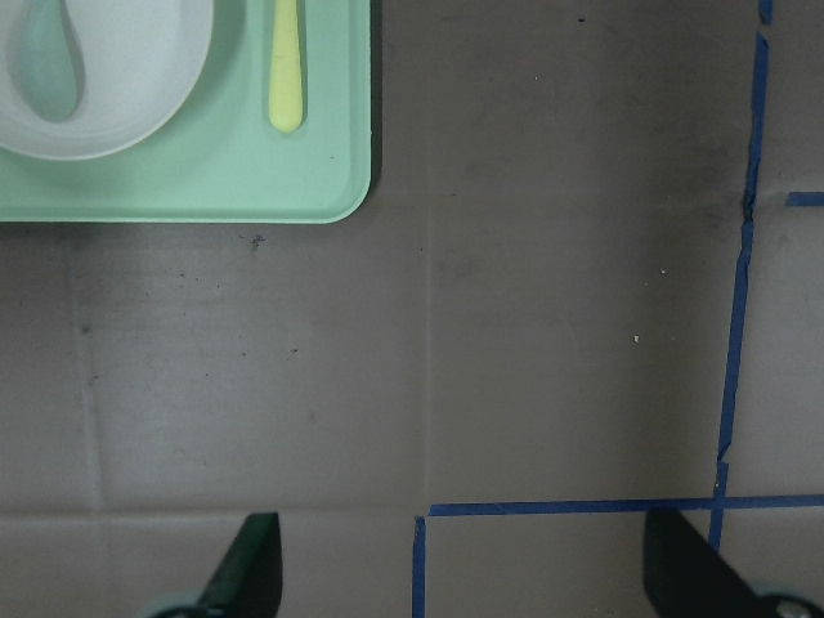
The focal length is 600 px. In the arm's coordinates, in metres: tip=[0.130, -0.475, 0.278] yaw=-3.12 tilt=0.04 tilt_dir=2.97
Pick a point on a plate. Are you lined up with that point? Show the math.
Plate: at (130, 77)
Spot straight below the gripper: (417, 342)
Gap right in the picture ≈ -0.186 m
Gap up in the picture ≈ 0.187 m
Picture right, in the arm's axes = (cos(yaw), sin(yaw)) = (cos(-3.12), sin(-3.12)) = (-1.000, -0.022)
Picture up, in the arm's axes = (-sin(yaw), cos(yaw)) = (0.022, -1.000)
Move = gap right * picture right + gap up * picture up = -0.186 * (-1.000, -0.022) + 0.187 * (0.022, -1.000) = (0.190, -0.183) m
Target = tip + move = (0.130, -0.475) + (0.190, -0.183) = (0.320, -0.658) m
Distance to move = sqrt(0.190^2 + (-0.183)^2) = 0.264 m
Lined up (within 0.02 m)? 0.264 >= 0.02, so no
